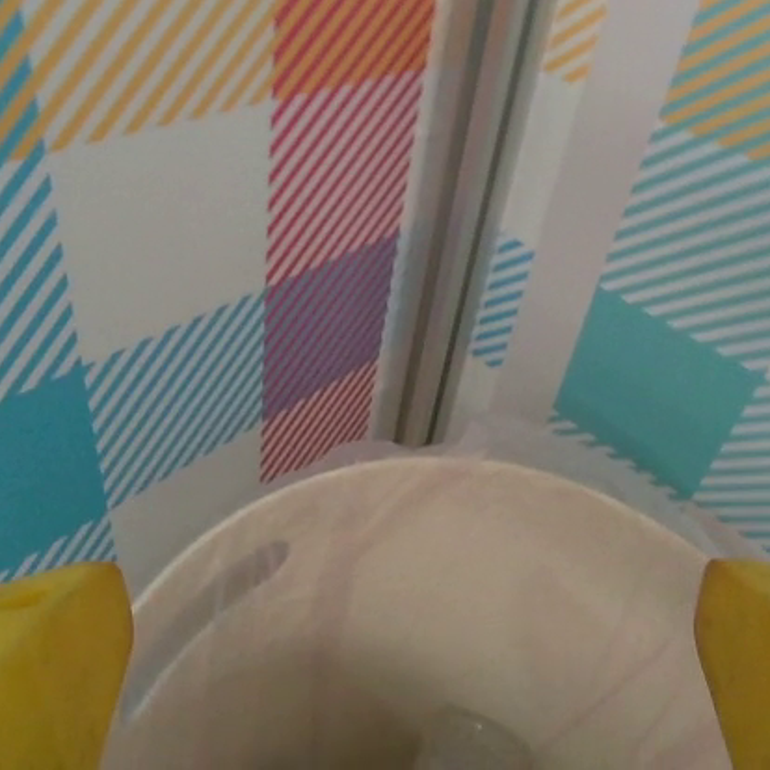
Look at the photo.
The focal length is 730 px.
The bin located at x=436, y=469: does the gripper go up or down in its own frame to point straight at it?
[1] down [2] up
1
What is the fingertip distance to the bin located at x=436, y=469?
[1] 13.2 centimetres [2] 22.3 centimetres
2
